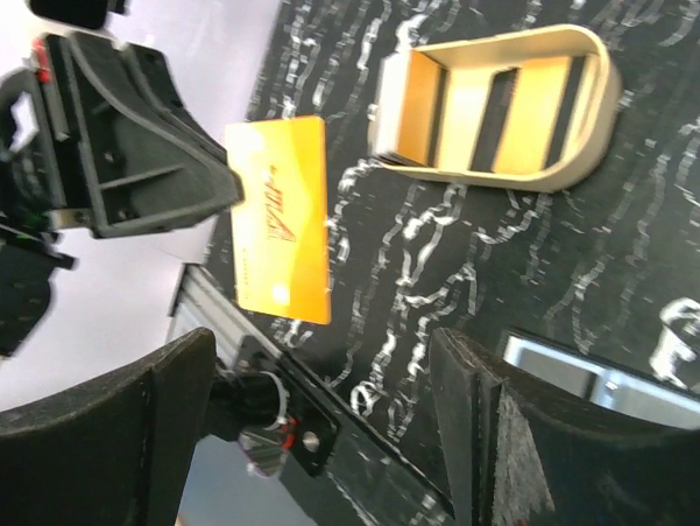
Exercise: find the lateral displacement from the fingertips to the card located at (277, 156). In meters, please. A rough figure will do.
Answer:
Probably 0.02 meters left.
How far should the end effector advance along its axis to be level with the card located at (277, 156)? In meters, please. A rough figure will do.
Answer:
Around 0.08 meters to go.
